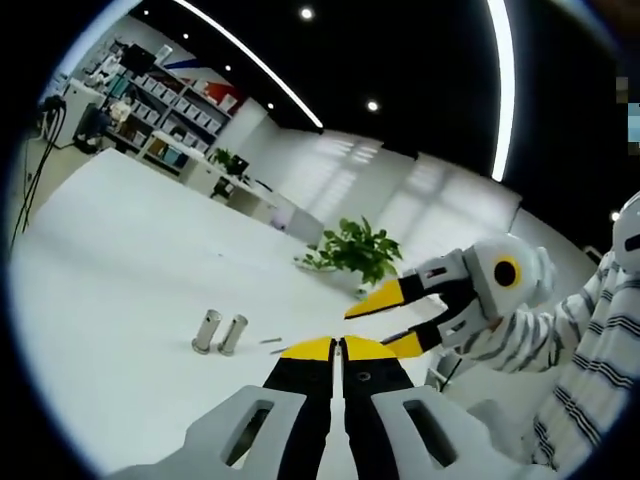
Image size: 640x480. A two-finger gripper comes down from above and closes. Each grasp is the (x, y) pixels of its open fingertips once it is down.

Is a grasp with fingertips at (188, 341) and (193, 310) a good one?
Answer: No

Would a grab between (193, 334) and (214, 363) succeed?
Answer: No

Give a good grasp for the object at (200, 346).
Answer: [[200, 316], [213, 346]]

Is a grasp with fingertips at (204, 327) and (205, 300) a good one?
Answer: No

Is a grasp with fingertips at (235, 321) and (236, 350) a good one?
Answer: Yes

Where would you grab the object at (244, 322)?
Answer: [[220, 326], [245, 344]]

